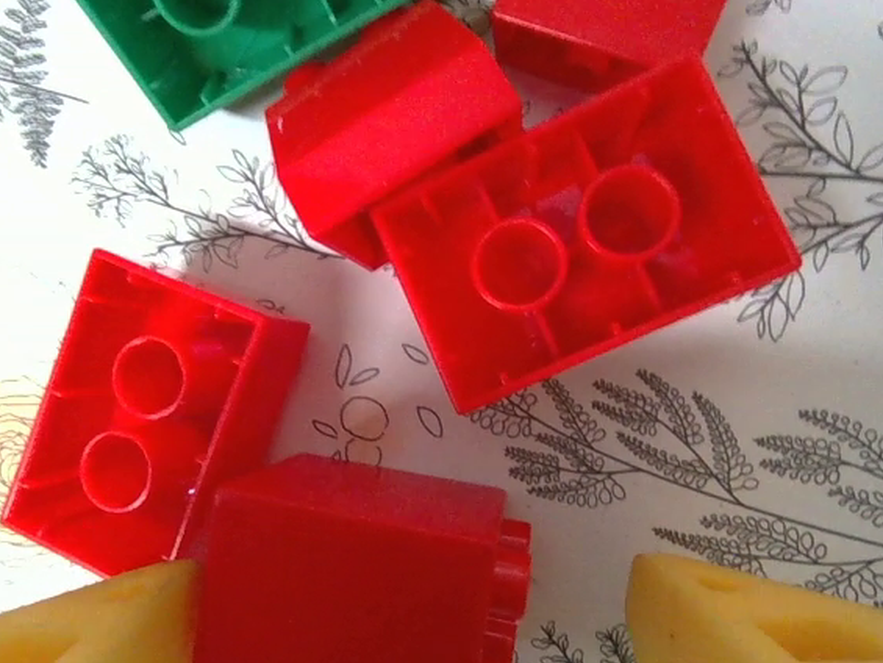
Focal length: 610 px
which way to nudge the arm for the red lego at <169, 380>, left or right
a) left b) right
a
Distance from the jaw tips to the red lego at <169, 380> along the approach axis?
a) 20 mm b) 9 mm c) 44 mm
a
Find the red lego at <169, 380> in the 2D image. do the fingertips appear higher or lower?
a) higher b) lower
b
